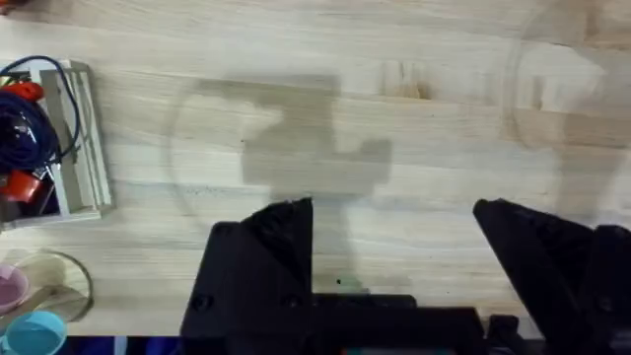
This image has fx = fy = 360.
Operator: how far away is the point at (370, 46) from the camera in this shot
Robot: Looks like 470 millimeters.
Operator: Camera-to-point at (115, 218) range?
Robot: About 475 millimeters.
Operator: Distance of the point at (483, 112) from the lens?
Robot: Depth: 502 millimeters.
